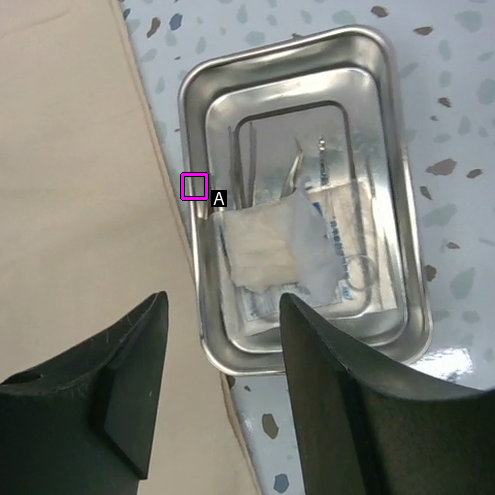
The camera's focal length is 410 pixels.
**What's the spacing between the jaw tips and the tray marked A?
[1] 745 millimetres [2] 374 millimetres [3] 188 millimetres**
[3]

